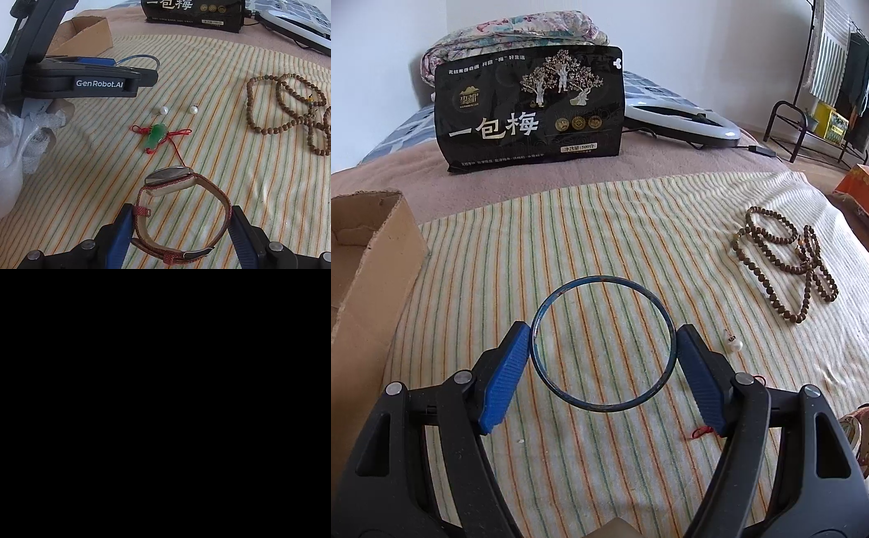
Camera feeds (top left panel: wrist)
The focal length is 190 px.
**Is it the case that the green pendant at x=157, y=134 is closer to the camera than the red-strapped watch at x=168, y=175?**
No.

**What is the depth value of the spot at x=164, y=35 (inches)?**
Approx. 13.4 inches.

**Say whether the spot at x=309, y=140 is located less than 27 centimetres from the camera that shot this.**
Yes.

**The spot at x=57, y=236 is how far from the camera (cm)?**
Approx. 13.7 centimetres.

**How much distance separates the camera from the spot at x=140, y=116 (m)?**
Approx. 0.212 metres.

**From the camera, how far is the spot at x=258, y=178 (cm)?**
Approx. 15.0 centimetres.

